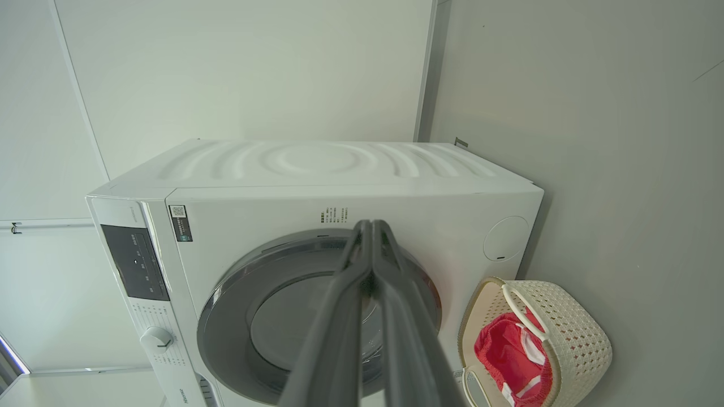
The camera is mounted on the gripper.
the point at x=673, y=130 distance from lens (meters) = 0.273
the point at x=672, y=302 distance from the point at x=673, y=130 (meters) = 0.180
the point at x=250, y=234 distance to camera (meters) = 0.387
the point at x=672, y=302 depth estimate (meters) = 0.275
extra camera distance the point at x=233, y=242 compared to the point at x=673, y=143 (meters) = 0.116
